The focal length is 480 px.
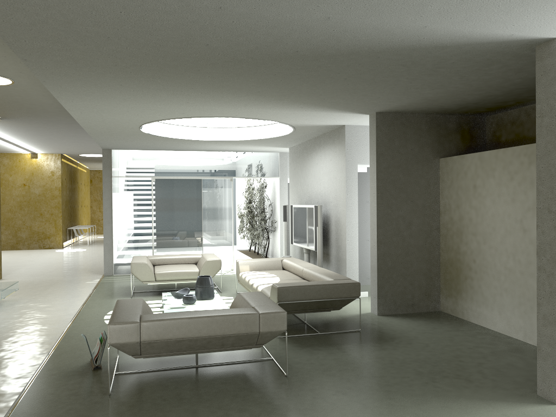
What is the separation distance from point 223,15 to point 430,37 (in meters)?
1.51

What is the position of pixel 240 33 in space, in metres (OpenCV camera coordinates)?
(-0.26, -1.22, 3.36)

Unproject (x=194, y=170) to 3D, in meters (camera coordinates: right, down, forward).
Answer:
(-1.87, -0.85, 10.74)

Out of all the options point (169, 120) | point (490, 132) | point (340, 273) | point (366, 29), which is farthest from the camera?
point (169, 120)

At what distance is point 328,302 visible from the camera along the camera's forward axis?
221 inches

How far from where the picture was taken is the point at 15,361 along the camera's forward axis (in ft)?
15.4

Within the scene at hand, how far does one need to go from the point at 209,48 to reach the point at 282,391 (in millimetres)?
2756

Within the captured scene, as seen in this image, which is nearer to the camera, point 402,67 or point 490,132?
point 402,67

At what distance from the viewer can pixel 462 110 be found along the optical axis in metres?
6.32

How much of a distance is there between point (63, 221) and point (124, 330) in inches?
573

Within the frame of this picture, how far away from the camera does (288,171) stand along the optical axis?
11316 millimetres

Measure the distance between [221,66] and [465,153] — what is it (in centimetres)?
404

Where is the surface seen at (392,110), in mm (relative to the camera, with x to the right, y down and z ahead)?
(1487, -1275, 6263)

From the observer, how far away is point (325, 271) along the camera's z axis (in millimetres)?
6441

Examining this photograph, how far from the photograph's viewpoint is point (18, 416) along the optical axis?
3.46 meters

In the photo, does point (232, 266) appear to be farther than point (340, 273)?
Yes

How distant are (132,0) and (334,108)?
3631 mm

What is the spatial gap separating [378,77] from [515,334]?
3.17 m

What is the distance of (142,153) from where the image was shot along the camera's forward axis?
34.3 feet

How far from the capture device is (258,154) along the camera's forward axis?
11.1 m

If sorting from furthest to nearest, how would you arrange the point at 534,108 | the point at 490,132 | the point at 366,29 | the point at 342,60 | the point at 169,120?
the point at 169,120
the point at 490,132
the point at 534,108
the point at 342,60
the point at 366,29

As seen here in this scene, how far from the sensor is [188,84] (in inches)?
188

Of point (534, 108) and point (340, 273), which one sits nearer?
point (534, 108)
